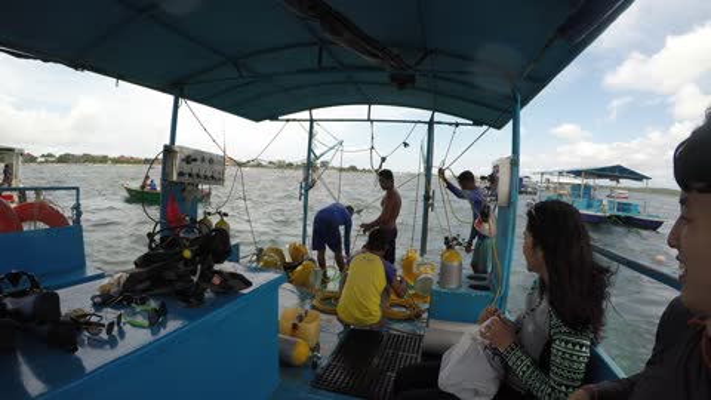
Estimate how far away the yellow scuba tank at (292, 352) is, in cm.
369.3
